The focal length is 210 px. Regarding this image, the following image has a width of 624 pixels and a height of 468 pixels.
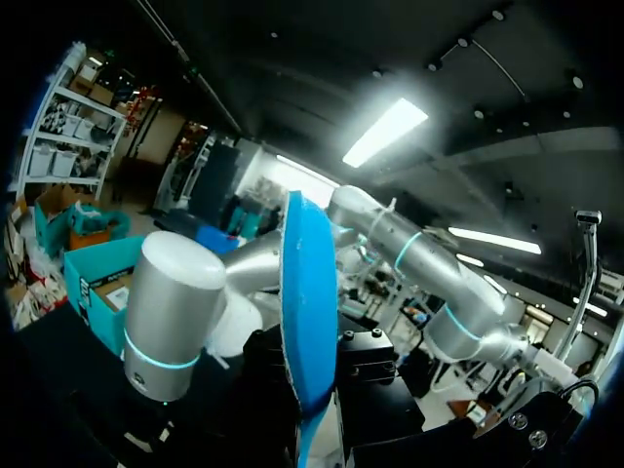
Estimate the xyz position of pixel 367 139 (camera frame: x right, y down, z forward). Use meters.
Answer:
(0.536, -1.085, 2.019)

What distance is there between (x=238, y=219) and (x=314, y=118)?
99.20 inches

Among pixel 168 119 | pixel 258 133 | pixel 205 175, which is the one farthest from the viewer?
pixel 258 133

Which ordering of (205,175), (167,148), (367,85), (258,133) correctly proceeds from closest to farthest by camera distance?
(205,175) < (367,85) < (167,148) < (258,133)

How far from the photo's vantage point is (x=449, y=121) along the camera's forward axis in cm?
174.1

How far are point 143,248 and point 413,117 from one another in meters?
1.823

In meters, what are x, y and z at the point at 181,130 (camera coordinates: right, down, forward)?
(-2.804, -2.254, 3.119)

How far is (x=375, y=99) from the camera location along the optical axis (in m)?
2.135

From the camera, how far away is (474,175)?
226.3cm

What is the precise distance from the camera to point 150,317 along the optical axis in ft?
0.412

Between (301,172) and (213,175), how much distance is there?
318.7 cm

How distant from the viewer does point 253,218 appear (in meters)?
2.049

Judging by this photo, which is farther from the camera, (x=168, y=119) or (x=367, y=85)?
(x=168, y=119)

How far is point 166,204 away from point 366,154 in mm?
3925

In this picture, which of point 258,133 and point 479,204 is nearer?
point 479,204

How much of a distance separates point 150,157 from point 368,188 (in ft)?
15.876

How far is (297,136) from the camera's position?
4.378 meters

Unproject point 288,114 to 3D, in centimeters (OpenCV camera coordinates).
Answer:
(-58.9, -247.2, 351.9)

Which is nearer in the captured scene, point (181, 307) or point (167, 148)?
point (181, 307)

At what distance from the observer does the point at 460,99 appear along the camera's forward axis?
1.352 meters

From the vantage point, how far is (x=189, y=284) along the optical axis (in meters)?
0.133

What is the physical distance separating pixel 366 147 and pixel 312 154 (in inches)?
100.62

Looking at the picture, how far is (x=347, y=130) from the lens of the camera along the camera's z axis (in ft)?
10.338
